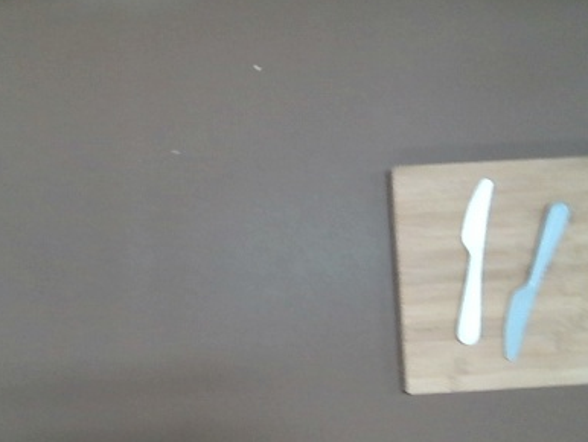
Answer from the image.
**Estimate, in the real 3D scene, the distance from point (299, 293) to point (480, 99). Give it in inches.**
11

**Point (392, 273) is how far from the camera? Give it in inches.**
25

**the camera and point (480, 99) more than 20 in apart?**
yes

